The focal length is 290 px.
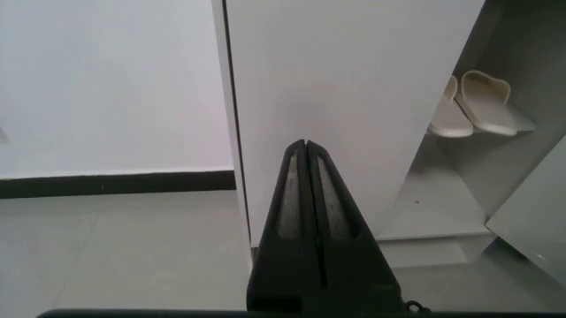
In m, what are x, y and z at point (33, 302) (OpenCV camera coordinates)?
(-0.524, 0.297, 0.612)

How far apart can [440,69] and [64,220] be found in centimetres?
89.4

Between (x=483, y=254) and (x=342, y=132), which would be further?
(x=483, y=254)

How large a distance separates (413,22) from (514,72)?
389mm

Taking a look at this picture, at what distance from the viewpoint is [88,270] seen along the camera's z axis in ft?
2.166

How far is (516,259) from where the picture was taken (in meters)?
0.705

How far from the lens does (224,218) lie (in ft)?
2.507

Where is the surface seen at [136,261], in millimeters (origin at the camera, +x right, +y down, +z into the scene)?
(-340, 232, 678)

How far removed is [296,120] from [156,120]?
0.447m

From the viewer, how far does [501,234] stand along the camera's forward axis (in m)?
0.561

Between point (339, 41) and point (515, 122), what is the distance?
39.1 cm

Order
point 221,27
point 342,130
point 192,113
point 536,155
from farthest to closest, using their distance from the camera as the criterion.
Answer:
1. point 192,113
2. point 536,155
3. point 342,130
4. point 221,27

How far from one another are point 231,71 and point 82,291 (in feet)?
2.068

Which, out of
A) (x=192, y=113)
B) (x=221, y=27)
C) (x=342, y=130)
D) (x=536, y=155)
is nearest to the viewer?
(x=221, y=27)

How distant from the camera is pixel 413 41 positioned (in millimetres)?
290

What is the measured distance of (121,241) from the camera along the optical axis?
712 mm

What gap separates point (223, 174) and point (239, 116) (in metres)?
0.480

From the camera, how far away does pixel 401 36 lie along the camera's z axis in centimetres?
28.6

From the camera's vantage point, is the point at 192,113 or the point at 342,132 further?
the point at 192,113

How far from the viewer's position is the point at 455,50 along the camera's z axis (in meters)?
0.302

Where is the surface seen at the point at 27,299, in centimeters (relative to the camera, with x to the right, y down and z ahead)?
(-54.0, 29.3, 61.7)

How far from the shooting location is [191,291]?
0.631 metres

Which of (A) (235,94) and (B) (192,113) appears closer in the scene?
(A) (235,94)
